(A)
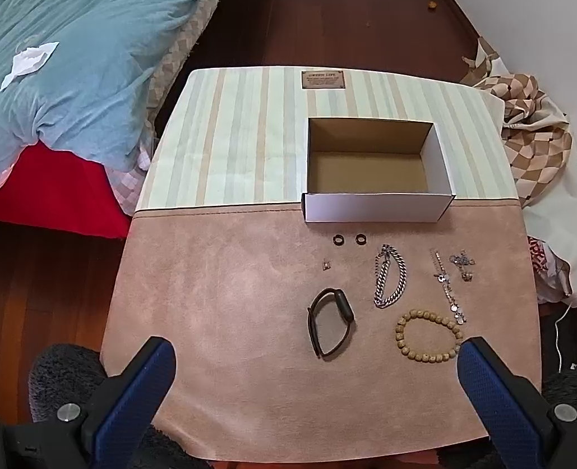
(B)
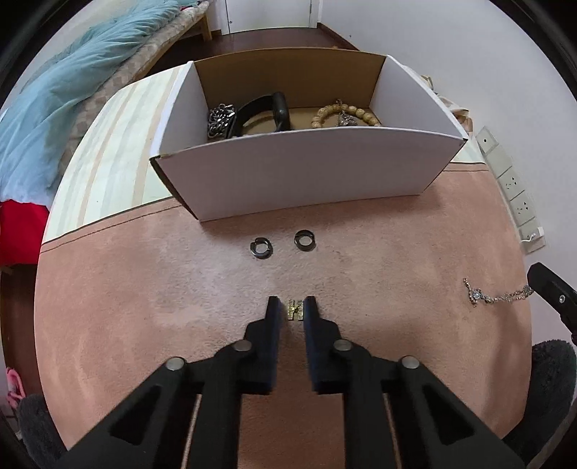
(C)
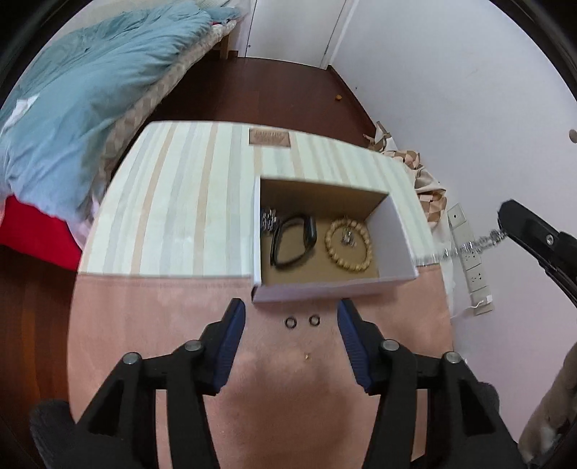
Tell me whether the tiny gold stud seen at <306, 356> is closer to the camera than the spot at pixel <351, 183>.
yes
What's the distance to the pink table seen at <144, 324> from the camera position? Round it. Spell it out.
twenty centimetres
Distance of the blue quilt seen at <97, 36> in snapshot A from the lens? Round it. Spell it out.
forty-five centimetres
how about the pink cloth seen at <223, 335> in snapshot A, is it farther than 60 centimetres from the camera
no
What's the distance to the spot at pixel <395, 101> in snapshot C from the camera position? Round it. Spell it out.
ninety-nine centimetres
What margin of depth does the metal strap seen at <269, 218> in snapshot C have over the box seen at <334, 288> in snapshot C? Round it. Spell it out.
six centimetres
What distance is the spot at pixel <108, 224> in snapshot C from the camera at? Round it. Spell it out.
twenty-three centimetres
